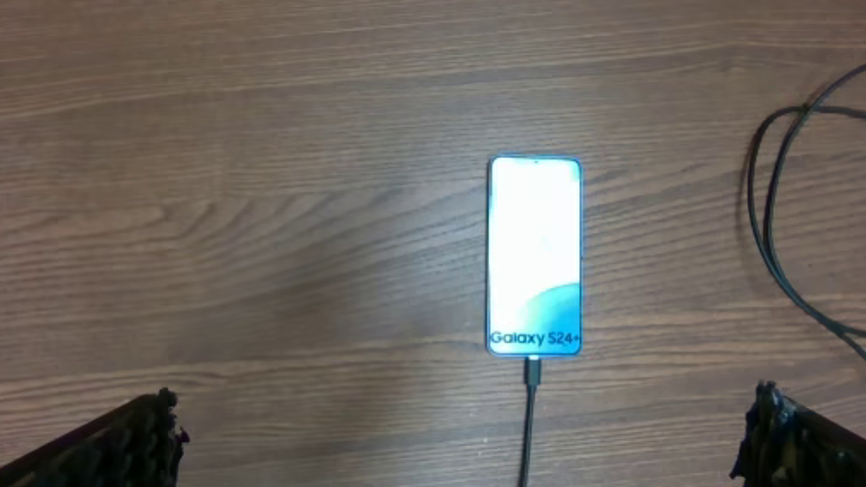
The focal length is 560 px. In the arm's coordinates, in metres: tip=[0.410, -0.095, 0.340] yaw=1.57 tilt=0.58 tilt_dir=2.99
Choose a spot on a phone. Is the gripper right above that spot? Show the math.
Phone: at (535, 184)
Spot straight below the gripper: (396, 326)
Error right in the picture ≈ 0.109 m
Error up in the picture ≈ 0.114 m
Picture right, in the arm's axes = (cos(yaw), sin(yaw)) = (cos(1.57), sin(1.57)) = (0.001, 1.000)
Picture up, in the arm's axes = (-sin(yaw), cos(yaw)) = (-1.000, 0.001)
Move = error right × picture right + error up × picture up = 0.109 × (0.001, 1.000) + 0.114 × (-1.000, 0.001) = (-0.114, 0.109) m
Goal = tip + move = (0.410, -0.095) + (-0.114, 0.109) = (0.296, 0.014) m
Length of the move = √((-0.114)² + 0.109²) = 0.158 m
Lined up (within 0.02 m)? 0.158 ≥ 0.02, so no
